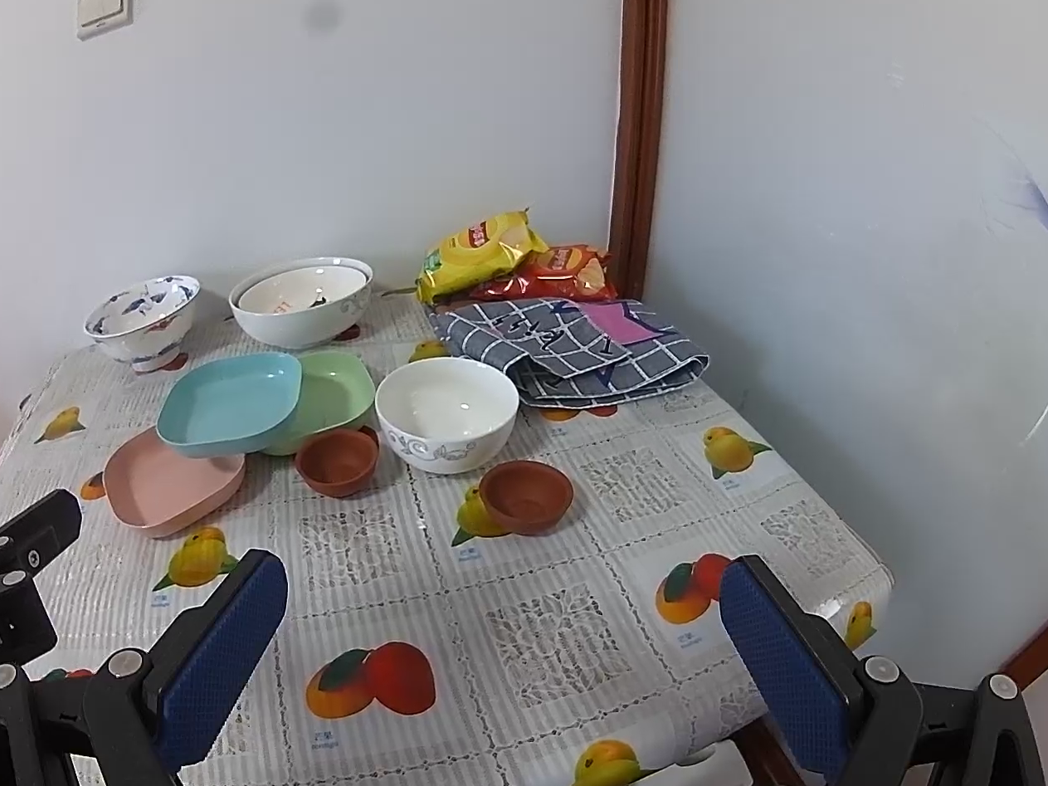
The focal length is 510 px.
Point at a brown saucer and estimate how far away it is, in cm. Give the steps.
Position in the image: (524, 495)
Edges: (480, 497), (572, 497)
Size in the image = 572 - 480 = 92 px
Actual size: about 7.1 cm
Distance = focal length * actual size / size in the image = 510 * 7.1 / 92 = 39.4 cm
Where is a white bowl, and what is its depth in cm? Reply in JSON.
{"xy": [445, 412], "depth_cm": 47.8}
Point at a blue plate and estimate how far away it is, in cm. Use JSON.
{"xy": [228, 408], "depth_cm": 44.7}
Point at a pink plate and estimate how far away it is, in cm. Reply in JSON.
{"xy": [159, 490], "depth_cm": 39.5}
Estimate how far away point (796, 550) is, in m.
0.369
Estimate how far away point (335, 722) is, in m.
0.258
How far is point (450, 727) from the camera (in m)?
0.264
